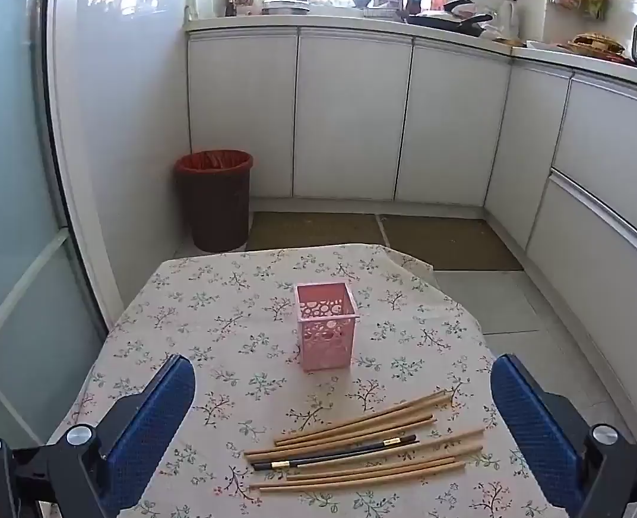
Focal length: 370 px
[request] What depth would a depth sensor at the camera report for pixel <293, 87>?
(A) 2402 mm
(B) 1198 mm
[reply] B
[request] distance camera pixel <523, 269>
(A) 1204 mm
(B) 1713 mm
[reply] A
[request] is pixel <461, 16> nearer to camera compared to pixel <473, 444>
(A) No
(B) Yes
[reply] A
[request] Is pixel <203, 218> nearer to the point the photo was taken from than pixel <285, 287>?
(A) Yes
(B) No
[reply] B
[request] How far does pixel <428, 442> lie from the point of view of this shot?
(A) 53 mm
(B) 201 mm
(C) 392 mm
(D) 103 mm
[reply] C
